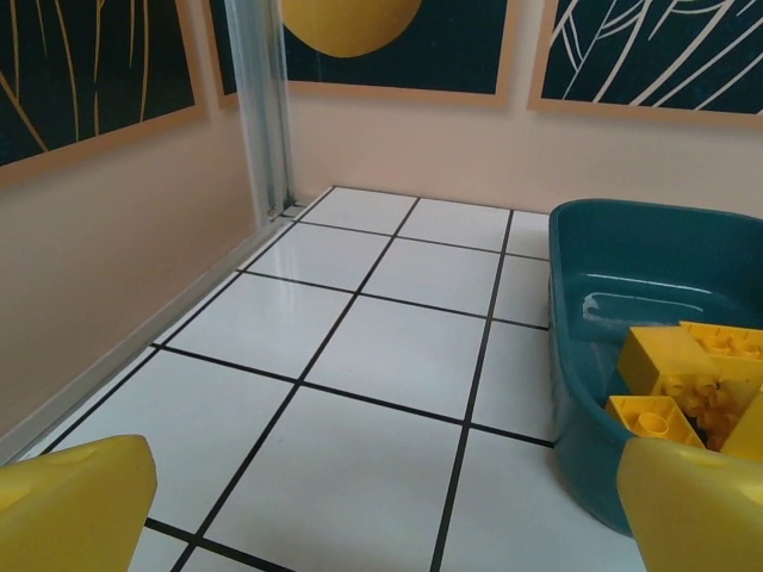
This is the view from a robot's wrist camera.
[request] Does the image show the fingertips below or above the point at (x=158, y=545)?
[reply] Above
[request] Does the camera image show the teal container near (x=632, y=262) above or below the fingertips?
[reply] Above
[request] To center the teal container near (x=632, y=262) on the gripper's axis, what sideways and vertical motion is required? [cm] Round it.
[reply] Right: 19 cm / down: 7 cm
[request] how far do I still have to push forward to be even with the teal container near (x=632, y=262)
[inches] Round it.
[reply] 10 in
